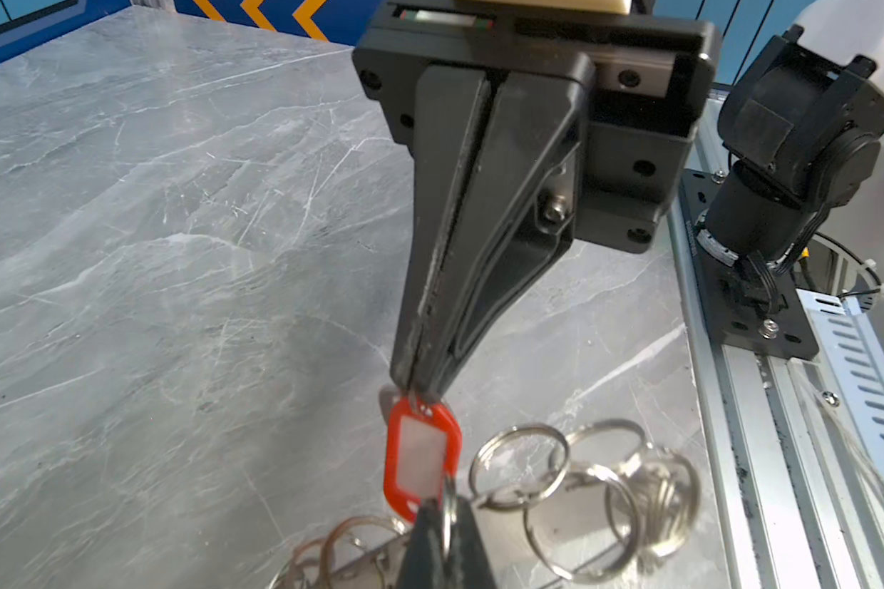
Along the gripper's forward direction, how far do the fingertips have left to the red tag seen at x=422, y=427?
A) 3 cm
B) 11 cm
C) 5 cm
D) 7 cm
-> A
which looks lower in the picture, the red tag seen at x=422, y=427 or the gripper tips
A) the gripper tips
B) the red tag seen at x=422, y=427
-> A
